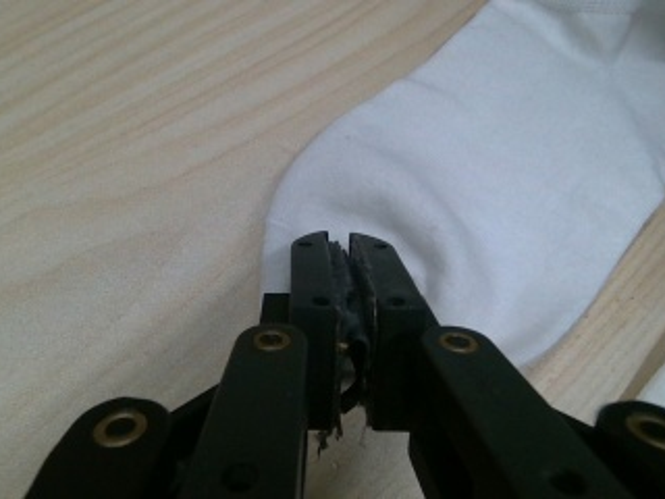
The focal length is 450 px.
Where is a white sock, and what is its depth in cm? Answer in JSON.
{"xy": [508, 161], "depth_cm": 13.6}
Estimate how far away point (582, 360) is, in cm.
11.5
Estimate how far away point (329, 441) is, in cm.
10.2
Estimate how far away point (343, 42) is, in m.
0.150
